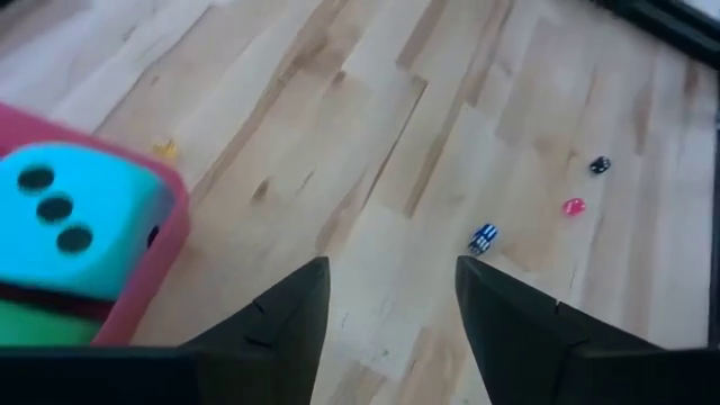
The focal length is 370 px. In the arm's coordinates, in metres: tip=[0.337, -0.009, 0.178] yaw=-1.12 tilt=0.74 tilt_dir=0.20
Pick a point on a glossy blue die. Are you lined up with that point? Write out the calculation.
Glossy blue die: at (86, 206)
Going straight down, the gripper lands at: (322, 316)
Error right in the image ≈ -0.143 m
Error up in the image ≈ 0.050 m
Image right, in the arm's axes = (cos(yaw), sin(yaw)) = (cos(-1.12), sin(-1.12)) = (0.436, -0.900)
Image up, in the arm's axes = (-sin(yaw), cos(yaw)) = (0.900, 0.436)
Move = error right * image right + error up * image up = -0.143 * (0.436, -0.900) + 0.050 * (0.900, 0.436) = (-0.017, 0.150) m
Target = tip + move = (0.337, -0.009) + (-0.017, 0.150) = (0.320, 0.141) m
Distance to move = sqrt((-0.017)^2 + 0.150^2) = 0.151 m
Lined up (within 0.02 m)? 0.151 >= 0.02, so no
